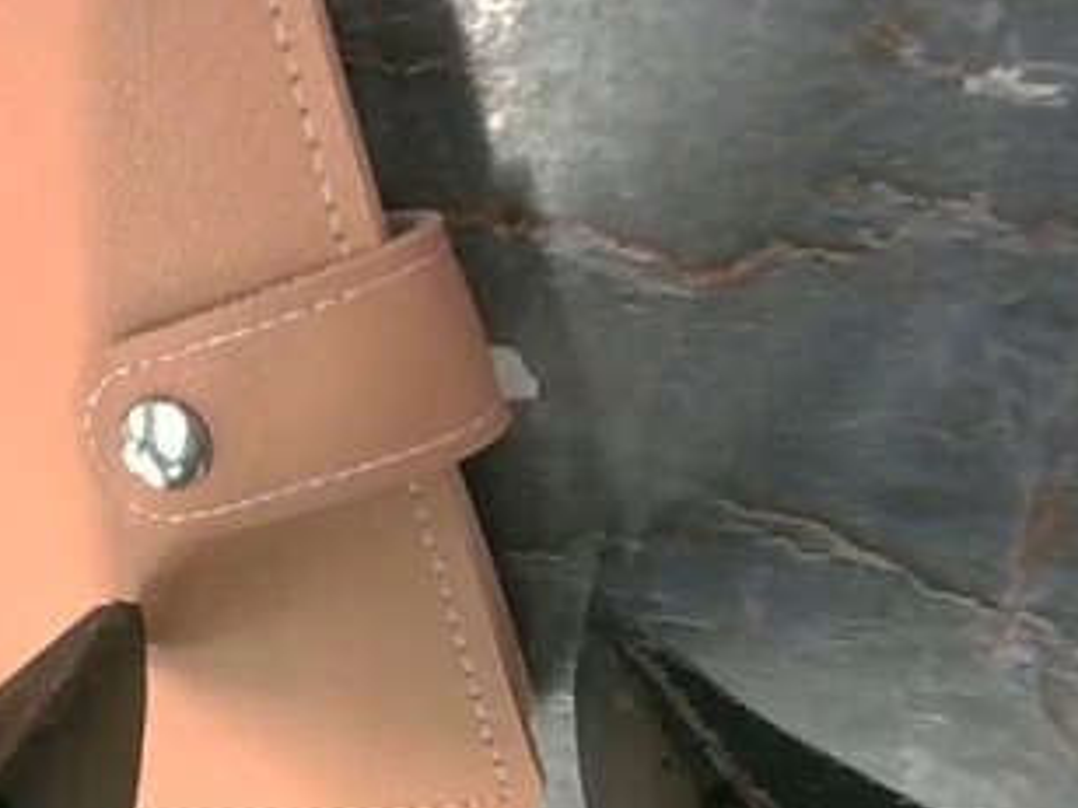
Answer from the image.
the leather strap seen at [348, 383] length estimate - 4cm
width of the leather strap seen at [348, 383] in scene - 2cm
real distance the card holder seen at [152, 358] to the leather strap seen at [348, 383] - 2cm
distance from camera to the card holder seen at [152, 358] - 13cm
